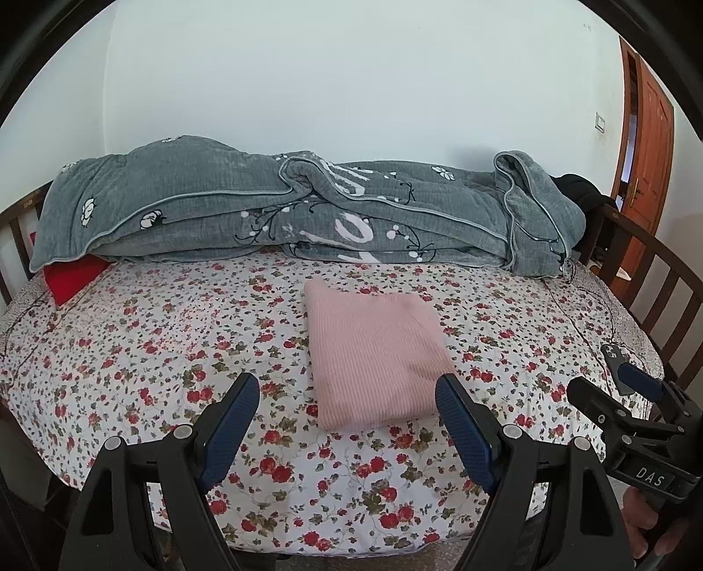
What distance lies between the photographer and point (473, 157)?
2.737 ft

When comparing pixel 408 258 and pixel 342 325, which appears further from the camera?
pixel 408 258

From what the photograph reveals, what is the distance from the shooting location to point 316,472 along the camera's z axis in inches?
10.59

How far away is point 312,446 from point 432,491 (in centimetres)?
15.9

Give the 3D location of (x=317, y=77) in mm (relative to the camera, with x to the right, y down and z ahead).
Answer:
(-98, -751, 650)

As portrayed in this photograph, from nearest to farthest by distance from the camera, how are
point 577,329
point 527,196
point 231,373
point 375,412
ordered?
point 375,412
point 231,373
point 577,329
point 527,196

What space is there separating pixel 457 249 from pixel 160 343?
2.380 ft

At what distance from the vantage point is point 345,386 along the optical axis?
0.307 m

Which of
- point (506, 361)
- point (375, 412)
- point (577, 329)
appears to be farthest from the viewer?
point (577, 329)

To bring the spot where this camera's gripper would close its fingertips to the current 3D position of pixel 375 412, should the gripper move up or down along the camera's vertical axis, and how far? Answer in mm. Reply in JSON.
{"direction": "down", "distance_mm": 84}

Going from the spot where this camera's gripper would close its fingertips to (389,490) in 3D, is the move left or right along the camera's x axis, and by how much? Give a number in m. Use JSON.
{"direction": "right", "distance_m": 0.049}

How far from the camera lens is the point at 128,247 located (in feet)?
1.764

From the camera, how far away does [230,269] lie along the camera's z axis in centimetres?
60.9

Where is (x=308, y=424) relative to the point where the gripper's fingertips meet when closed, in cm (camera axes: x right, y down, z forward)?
(-4.9, 11.3, 18.2)

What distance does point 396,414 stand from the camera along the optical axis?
28.7 centimetres

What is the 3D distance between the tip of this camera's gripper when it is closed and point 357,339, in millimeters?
244

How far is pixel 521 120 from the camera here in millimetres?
720

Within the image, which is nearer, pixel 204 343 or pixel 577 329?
pixel 204 343

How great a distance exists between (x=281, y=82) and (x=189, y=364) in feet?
2.886

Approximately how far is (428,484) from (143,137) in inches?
51.50

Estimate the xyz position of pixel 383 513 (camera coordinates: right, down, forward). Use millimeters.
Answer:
(42, 243, 247)

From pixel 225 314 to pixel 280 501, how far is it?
1.128ft

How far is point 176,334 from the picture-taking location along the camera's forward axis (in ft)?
1.380

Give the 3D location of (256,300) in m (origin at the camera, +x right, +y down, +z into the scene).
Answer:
(-0.183, -0.011, 0.521)

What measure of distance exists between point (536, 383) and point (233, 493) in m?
0.475

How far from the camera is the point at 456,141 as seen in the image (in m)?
0.799
